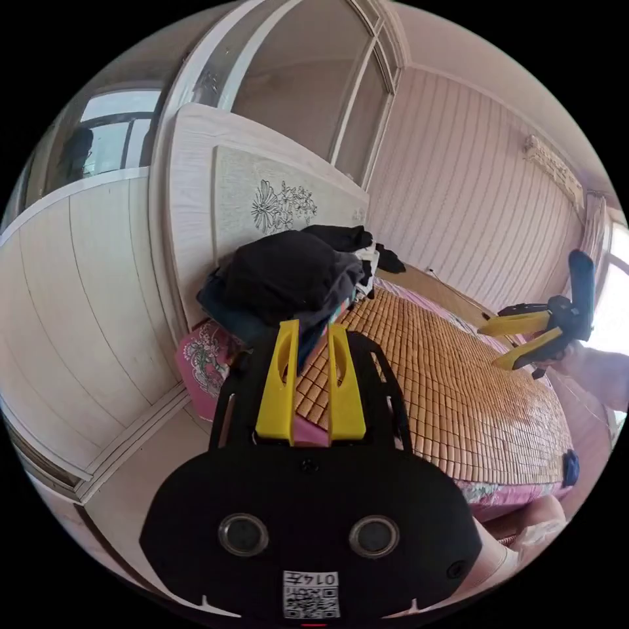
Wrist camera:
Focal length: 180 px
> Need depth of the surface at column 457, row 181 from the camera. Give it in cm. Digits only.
115.9
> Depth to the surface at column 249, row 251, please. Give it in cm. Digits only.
39.2
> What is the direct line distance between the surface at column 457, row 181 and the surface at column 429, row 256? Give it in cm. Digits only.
86.5
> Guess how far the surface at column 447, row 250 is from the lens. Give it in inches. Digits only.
61.6
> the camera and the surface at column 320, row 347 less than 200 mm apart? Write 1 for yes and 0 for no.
0
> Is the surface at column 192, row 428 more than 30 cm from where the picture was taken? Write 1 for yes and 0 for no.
1
